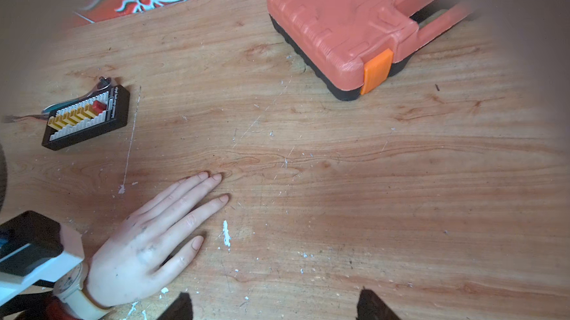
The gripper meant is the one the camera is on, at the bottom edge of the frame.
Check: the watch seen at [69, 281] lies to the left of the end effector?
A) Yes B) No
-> A)
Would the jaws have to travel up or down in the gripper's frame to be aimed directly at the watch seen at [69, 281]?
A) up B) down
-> B)
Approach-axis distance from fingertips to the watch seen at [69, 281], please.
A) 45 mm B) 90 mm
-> B)
